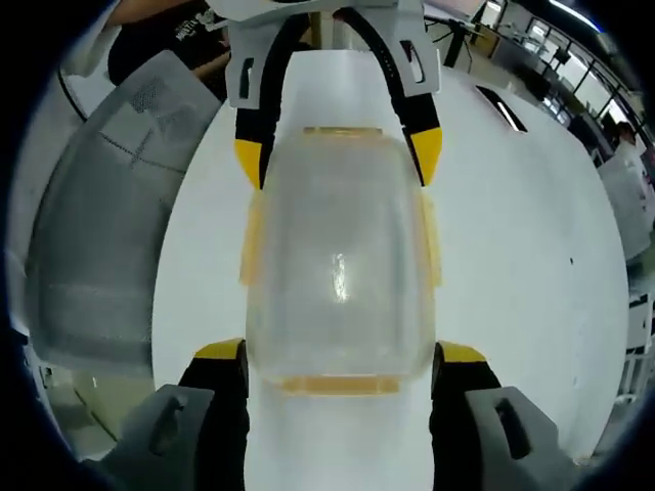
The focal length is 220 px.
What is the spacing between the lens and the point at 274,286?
0.508 feet

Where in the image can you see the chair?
(92,246)

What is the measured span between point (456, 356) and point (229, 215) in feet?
0.743

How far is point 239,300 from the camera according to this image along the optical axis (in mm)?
180

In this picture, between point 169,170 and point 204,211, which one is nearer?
point 204,211

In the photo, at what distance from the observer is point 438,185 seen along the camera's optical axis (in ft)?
0.714

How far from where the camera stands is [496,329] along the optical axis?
0.551 feet

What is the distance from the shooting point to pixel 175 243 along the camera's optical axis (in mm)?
198

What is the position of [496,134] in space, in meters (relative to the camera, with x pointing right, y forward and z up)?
(0.279, 0.259, 0.199)

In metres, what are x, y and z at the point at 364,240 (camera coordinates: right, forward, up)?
(0.022, 0.164, 0.006)

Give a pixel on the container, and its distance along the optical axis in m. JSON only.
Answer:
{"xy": [337, 276], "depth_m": 0.156}

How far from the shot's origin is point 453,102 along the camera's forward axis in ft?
0.914

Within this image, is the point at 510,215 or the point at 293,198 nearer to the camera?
the point at 293,198

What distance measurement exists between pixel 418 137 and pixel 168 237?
0.877 ft

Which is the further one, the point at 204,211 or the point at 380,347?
the point at 204,211

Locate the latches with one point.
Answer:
(249,246)

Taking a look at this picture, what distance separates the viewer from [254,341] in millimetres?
144

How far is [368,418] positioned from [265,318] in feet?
0.419

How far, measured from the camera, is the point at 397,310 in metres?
0.144

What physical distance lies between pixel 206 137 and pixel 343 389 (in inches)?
13.76
